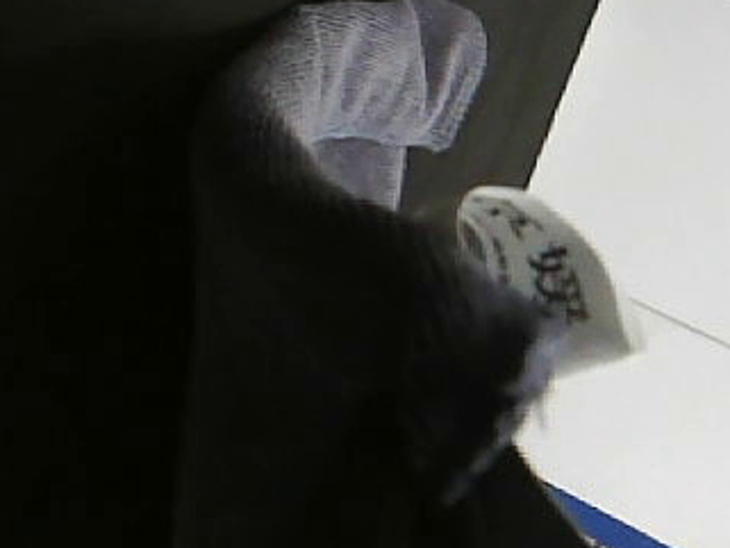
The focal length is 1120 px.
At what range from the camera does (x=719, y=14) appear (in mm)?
1026

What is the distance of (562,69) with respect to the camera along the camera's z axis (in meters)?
0.995

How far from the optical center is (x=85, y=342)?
259mm

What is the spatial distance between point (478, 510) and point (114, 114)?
0.150 metres

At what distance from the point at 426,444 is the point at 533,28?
63.4 centimetres

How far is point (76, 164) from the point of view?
0.709ft

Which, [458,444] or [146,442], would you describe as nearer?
[458,444]

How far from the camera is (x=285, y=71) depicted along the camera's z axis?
0.874 ft

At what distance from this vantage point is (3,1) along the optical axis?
0.169 meters

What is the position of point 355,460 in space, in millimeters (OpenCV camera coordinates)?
(-1, 16, 101)

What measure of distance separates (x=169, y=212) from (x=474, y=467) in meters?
0.184

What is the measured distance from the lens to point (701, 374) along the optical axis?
129.7 cm

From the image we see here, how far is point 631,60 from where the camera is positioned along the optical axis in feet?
3.573

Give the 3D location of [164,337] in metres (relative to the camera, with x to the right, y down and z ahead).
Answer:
(-0.054, 0.017, 0.309)

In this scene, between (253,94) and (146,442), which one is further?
(146,442)

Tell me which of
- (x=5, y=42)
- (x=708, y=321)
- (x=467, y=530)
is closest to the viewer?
(x=467, y=530)

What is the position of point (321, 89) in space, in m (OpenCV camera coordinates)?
(-0.011, -0.049, 0.294)

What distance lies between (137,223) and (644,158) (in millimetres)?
964

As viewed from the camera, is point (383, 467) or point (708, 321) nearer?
point (383, 467)

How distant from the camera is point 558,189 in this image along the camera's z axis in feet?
3.993

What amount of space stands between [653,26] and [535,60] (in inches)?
12.67

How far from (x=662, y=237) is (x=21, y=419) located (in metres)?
1.037

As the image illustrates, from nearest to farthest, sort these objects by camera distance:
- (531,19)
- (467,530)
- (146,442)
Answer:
(467,530)
(146,442)
(531,19)
